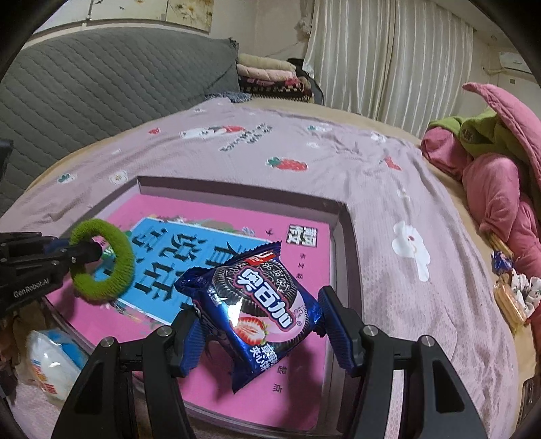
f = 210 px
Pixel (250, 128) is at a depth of 54 cm.
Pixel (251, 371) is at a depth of 7 cm.
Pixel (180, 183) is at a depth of 26 cm.
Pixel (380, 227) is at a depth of 25 cm.
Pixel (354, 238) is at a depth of 17 cm.
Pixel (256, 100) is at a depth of 127 cm.
